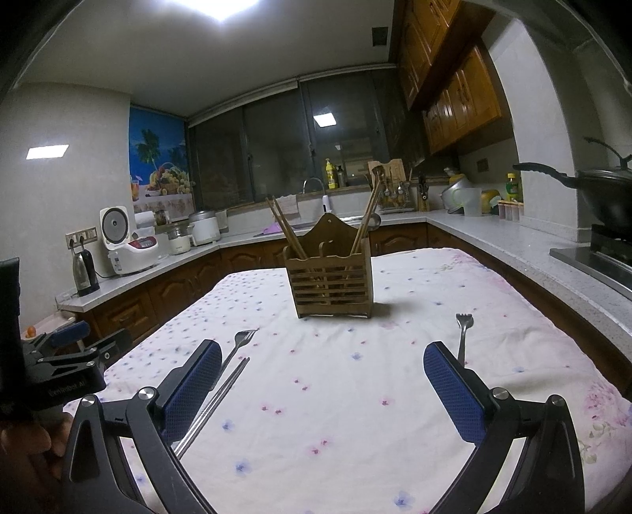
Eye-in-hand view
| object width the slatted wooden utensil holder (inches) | 5.9 |
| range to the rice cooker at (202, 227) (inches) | 71.5 |
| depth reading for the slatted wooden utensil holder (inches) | 17.0 |
